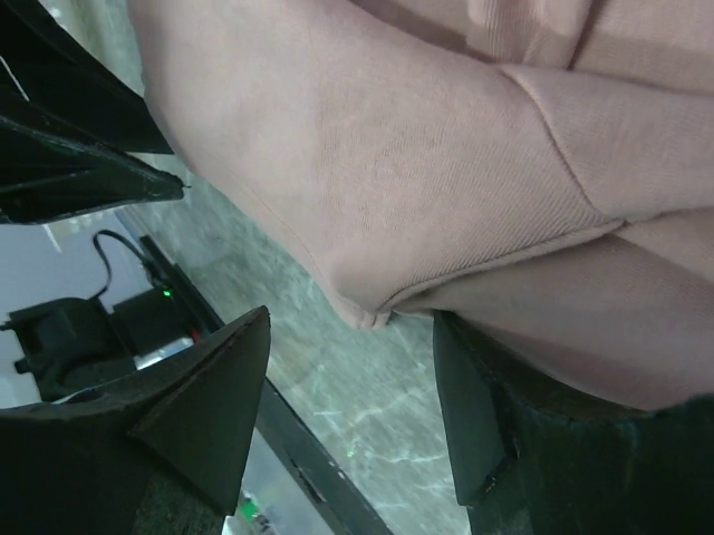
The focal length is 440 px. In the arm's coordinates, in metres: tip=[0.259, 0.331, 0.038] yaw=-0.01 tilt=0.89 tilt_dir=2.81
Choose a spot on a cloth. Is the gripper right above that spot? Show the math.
Cloth: pixel (497, 162)
Spot straight below the gripper: (365, 310)
Gap right in the picture ≈ 0.040 m
Gap up in the picture ≈ 0.066 m
Picture right, in the arm's axes = (cos(yaw), sin(yaw)) = (cos(-0.01), sin(-0.01)) = (1.000, -0.010)
Picture up, in the arm's axes = (-sin(yaw), cos(yaw)) = (0.010, 1.000)
Move = gap right · picture right + gap up · picture up = 0.040 · (1.000, -0.010) + 0.066 · (0.010, 1.000) = (0.041, 0.066) m
Target = tip + move = (0.259, 0.331) + (0.041, 0.066) = (0.300, 0.397) m
Length of the move = √(0.041² + 0.066²) = 0.078 m
Lined up (within 0.02 m)? 0.078 ≥ 0.02, so no
